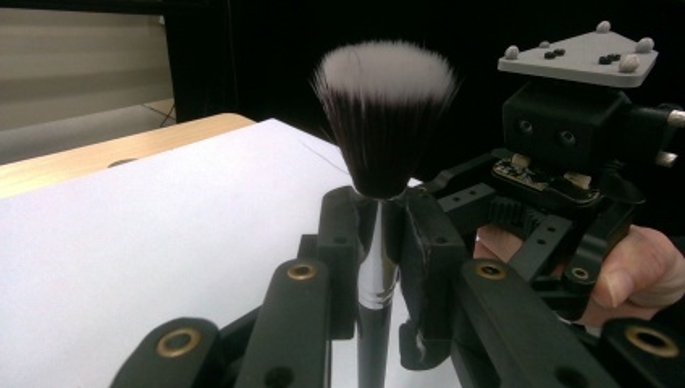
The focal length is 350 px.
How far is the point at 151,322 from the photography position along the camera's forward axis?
249 mm

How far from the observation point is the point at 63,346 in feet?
0.73

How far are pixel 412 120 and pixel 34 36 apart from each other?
1616 mm

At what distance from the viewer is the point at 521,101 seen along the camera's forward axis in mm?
175

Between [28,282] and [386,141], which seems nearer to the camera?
[386,141]

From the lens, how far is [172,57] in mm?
1215

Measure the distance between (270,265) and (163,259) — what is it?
0.09 meters

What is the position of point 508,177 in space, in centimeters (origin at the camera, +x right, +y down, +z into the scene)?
(8.6, -0.9, 18.1)

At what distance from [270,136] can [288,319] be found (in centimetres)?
52.2

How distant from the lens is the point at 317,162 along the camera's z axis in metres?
0.51

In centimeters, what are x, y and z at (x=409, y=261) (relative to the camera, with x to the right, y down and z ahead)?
(1.6, 1.6, 8.6)

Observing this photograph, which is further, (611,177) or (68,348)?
(68,348)

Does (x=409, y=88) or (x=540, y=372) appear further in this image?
(x=409, y=88)

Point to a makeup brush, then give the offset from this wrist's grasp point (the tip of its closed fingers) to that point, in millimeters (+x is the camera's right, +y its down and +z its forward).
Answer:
[385,105], offset (-1, -26, -40)

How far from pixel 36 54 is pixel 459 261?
1642 mm

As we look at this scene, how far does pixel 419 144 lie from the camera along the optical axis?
8.1cm

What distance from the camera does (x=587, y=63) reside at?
0.502 feet

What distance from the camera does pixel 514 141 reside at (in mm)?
185
